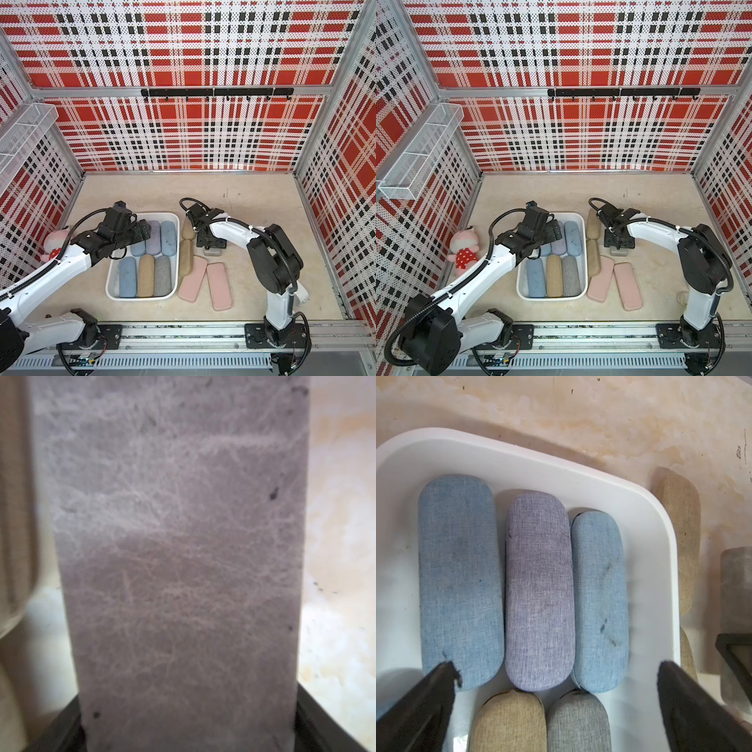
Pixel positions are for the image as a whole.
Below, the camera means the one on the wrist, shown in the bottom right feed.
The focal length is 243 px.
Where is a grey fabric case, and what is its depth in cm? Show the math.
Location: (577, 725)
Opposite edges: (547, 723), (608, 723)
Size in the image = 608 − 547 = 61 px
Real size ≈ 5.4 cm
Distance from the camera = focal length × real size ÷ size in the image = 243 × 5.4 ÷ 61 = 21.5 cm
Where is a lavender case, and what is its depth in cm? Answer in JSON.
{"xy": [539, 586], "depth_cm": 20.3}
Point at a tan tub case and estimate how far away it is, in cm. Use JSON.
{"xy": [508, 725], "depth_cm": 17.8}
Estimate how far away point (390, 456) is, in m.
0.155
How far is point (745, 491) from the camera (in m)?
0.388
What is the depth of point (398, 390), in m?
0.233
